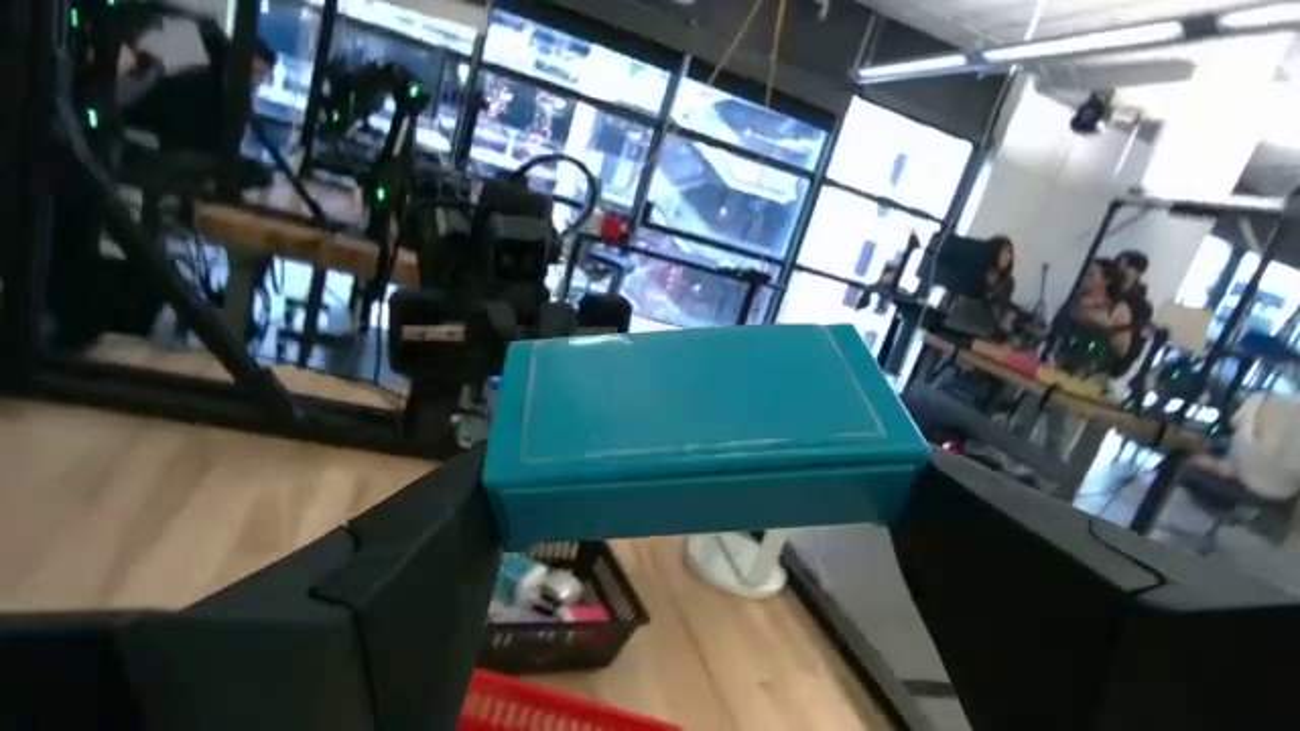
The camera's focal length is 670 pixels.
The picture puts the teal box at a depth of 95 millimetres.
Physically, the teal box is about 62 millimetres in length.
